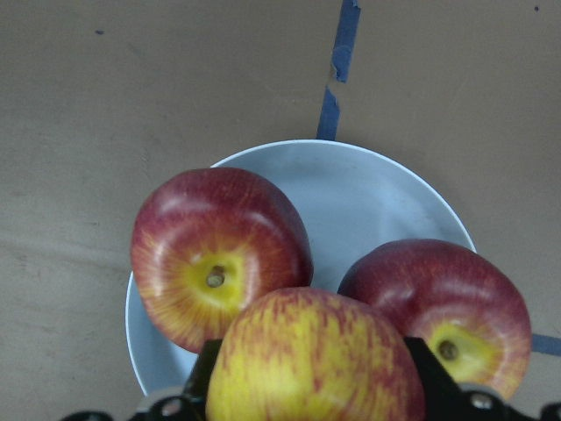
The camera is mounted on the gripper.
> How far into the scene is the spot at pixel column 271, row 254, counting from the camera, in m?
0.151 m.
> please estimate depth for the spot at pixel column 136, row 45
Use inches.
8.4 in.
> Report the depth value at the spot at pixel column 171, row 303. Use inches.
6.0 in.
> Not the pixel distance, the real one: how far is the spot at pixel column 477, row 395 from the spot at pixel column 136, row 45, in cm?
21.6 cm.
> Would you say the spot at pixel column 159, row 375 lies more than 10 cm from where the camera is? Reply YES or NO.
YES.
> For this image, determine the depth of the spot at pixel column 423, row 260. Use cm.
16.2 cm.
